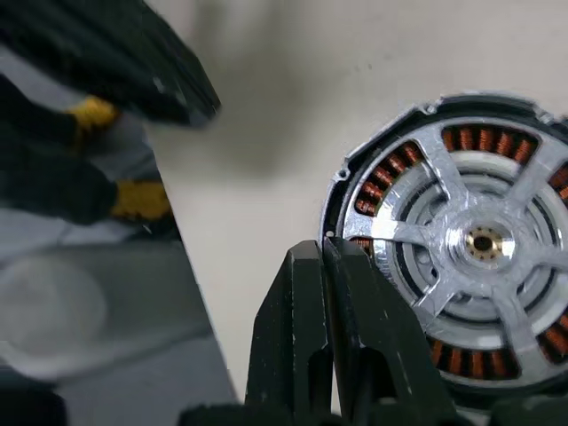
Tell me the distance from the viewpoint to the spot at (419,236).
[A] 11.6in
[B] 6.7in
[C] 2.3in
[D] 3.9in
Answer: D
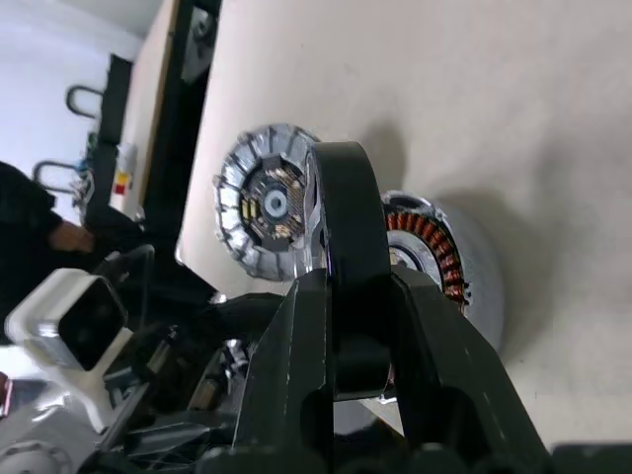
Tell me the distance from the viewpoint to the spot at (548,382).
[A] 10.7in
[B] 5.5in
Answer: B
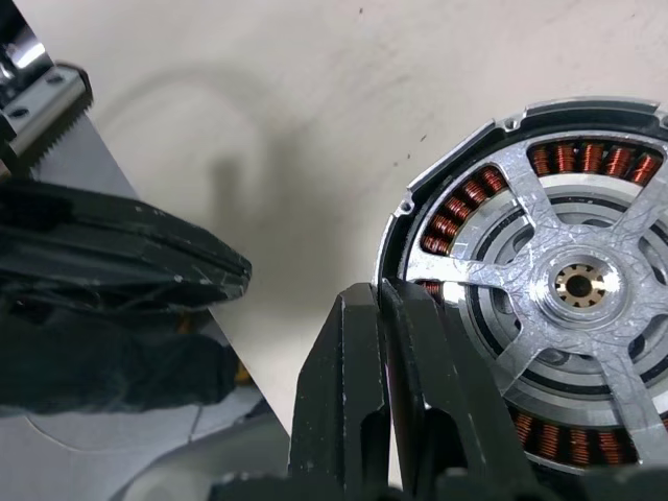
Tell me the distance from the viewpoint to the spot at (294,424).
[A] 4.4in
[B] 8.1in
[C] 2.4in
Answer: C
